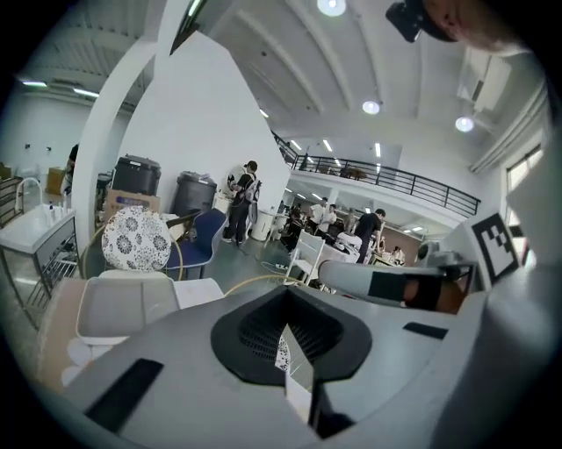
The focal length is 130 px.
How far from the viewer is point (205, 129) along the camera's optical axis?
184.5 centimetres

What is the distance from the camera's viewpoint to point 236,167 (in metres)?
2.644

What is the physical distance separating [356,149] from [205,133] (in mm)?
7227

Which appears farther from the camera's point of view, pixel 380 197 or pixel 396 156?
pixel 396 156

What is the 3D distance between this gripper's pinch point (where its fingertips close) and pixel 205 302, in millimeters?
459

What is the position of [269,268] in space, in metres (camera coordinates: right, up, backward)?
(-0.231, -0.739, -2.088)

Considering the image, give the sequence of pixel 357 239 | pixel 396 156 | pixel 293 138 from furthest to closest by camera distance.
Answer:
1. pixel 293 138
2. pixel 396 156
3. pixel 357 239

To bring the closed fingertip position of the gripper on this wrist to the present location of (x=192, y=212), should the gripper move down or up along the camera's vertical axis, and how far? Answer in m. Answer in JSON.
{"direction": "up", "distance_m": 0.191}

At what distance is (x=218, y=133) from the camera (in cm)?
205.6

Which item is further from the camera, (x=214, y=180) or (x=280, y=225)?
(x=280, y=225)

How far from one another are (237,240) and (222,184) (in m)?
1.204

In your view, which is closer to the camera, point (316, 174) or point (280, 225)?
point (280, 225)

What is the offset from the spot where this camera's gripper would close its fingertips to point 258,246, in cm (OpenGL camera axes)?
(-54.2, -45.2, -270.5)

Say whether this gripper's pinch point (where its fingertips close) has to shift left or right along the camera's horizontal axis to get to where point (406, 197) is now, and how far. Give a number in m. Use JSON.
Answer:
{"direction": "right", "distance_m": 3.915}

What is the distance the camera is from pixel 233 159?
2.505m

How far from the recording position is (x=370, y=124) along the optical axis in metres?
4.264

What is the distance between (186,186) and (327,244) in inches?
81.63

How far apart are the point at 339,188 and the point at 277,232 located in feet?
9.849

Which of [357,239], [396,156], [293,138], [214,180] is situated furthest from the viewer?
[293,138]

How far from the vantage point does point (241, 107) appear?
6.923 ft

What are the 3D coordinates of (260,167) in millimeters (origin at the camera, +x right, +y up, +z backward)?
(-568, 1382, -3115)

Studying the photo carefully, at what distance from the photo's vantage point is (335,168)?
5.541m

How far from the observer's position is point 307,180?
5.644 m

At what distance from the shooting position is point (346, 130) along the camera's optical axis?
4.958m

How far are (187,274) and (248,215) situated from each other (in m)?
1.442

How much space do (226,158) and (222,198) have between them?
854mm

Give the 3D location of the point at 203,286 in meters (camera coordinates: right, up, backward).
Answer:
(-0.319, -0.252, -0.454)
